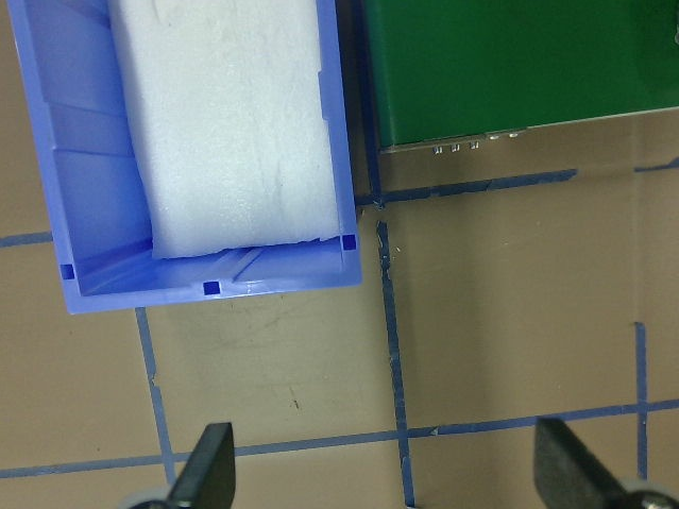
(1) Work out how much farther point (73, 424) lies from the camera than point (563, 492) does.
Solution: roughly 0.374 meters
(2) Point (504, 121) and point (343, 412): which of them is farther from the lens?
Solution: point (343, 412)
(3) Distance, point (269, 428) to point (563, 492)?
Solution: roughly 0.410 meters
